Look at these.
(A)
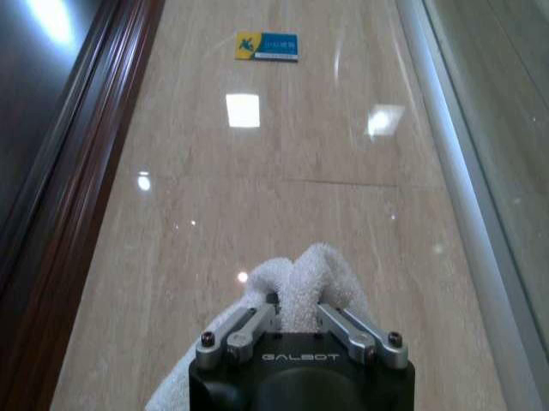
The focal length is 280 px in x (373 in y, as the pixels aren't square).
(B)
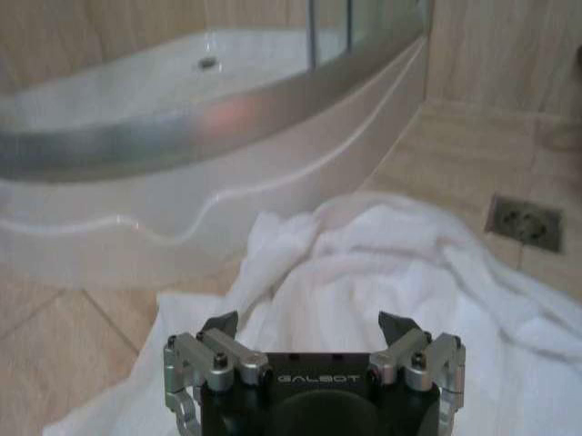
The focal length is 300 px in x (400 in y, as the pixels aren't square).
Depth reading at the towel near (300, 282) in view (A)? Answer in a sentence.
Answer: I'd estimate 18.1 cm.
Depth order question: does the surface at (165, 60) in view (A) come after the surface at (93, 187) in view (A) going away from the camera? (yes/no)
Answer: yes
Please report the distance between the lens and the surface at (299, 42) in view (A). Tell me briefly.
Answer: Close to 58.2 cm.
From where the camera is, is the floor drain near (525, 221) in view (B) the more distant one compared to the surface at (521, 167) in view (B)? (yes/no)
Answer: no
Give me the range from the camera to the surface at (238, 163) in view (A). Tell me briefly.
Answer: 44.5 cm, roughly.
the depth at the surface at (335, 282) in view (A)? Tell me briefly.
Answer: Somewhere near 18.6 cm.
